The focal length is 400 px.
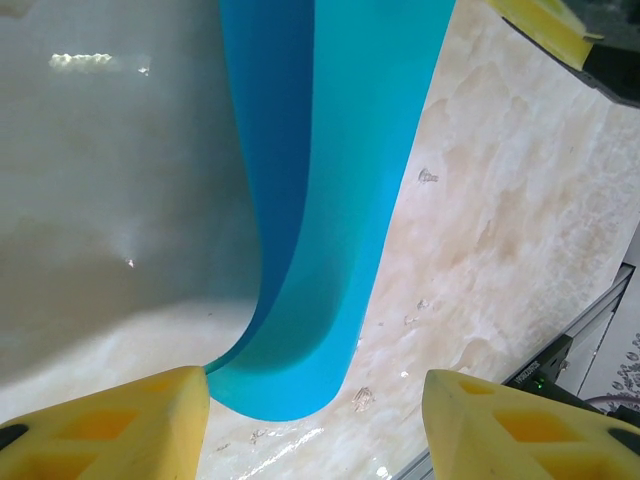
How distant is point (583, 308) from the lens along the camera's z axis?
1.469ft

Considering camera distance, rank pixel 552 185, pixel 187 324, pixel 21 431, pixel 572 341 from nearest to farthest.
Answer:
pixel 21 431
pixel 187 324
pixel 552 185
pixel 572 341

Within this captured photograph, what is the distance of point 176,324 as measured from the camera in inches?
4.50

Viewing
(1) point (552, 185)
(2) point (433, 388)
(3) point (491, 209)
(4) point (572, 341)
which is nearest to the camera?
(2) point (433, 388)

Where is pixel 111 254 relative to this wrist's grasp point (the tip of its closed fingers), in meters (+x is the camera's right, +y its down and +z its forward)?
(-0.050, -0.032, 0.002)

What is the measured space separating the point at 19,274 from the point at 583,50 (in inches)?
5.87

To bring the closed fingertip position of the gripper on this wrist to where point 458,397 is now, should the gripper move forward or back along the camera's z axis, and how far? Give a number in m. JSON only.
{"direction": "back", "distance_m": 0.019}

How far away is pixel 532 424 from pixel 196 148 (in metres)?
0.094

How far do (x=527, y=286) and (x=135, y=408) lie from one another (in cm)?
29.6

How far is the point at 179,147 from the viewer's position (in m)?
0.096

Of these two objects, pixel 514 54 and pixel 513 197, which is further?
pixel 513 197

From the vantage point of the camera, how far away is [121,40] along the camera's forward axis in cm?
8.0

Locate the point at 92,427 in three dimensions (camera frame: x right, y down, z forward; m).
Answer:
(-0.041, 0.034, 0.072)

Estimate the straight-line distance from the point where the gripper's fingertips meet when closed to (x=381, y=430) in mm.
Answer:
159

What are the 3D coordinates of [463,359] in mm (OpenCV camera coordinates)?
(103, 80, 268)

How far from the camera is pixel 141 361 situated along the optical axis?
0.367ft

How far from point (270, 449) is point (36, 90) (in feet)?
0.503

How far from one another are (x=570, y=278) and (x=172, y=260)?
383 millimetres

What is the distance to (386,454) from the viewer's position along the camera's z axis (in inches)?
9.76

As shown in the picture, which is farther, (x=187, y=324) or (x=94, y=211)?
(x=187, y=324)

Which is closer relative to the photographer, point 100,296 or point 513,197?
point 100,296

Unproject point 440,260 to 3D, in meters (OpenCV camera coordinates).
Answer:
(0.064, 0.009, 0.197)

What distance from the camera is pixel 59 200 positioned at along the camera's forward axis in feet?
0.277

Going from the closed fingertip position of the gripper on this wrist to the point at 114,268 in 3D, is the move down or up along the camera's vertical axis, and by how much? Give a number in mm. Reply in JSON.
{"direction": "up", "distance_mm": 28}

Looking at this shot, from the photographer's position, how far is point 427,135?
0.154 m

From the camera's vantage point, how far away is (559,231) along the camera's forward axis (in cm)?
29.5

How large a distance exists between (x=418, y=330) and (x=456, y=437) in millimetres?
140
